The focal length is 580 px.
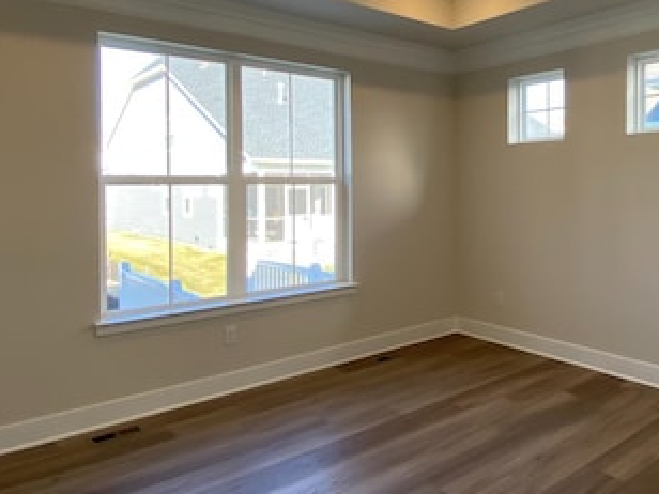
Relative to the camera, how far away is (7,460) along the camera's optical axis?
133 inches

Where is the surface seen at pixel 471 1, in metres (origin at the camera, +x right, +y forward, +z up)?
(1.05, 3.97, 1.82)

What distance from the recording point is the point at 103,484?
303 centimetres

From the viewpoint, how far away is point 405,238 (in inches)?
191

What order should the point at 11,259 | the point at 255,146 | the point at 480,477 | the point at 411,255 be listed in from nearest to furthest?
the point at 480,477 < the point at 11,259 < the point at 255,146 < the point at 411,255

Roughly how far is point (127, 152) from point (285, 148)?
41.2 inches

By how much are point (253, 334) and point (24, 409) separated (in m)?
1.27

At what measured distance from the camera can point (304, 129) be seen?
4.35 m

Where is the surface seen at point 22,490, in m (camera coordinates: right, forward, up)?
(-1.30, 3.04, -1.05)

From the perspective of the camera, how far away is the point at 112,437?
3.55 metres

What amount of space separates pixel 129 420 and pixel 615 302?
3.17 metres

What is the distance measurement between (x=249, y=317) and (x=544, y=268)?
7.31 ft

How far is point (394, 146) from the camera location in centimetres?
469

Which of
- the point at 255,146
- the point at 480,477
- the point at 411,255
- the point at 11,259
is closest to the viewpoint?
the point at 480,477

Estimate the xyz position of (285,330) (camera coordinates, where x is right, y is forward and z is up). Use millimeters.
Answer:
(-258, 4304, -565)

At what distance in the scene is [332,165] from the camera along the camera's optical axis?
453 centimetres

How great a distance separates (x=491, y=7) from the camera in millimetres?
3813

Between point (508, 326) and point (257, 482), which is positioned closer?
point (257, 482)

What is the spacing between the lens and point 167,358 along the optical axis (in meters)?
3.88

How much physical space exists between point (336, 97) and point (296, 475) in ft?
8.93

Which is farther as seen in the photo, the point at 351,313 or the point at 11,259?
the point at 351,313

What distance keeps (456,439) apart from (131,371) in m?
1.94

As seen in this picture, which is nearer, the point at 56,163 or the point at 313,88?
the point at 56,163
